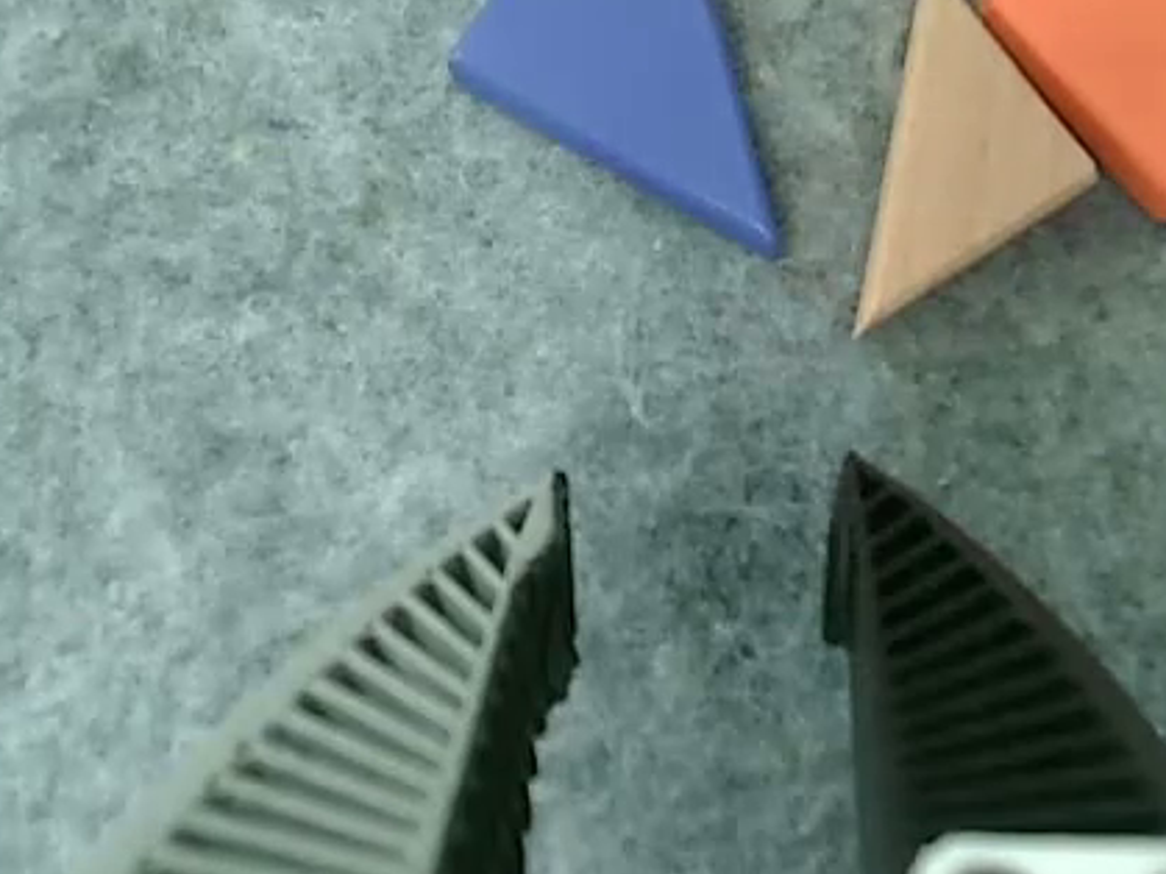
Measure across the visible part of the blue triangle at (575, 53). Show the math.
Physical size ≈ 3.5 cm
Endpoints: (462, 87), (723, 9)
Apparent size = √((723 - 462)² + (87 - 9)²) = 272 px
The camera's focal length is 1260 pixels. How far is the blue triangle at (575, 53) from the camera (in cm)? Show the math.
Distance from the camera = focal length × physical size / apparent size = 1260 × 3.5 / 272 = 16.2 cm
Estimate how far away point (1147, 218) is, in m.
0.161
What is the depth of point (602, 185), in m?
0.162
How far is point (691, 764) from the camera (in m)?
0.151
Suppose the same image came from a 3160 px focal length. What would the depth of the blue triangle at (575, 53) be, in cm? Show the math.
Distance from the camera = focal length × physical size / apparent size = 3160 × 3.5 / 272 = 40.7 cm
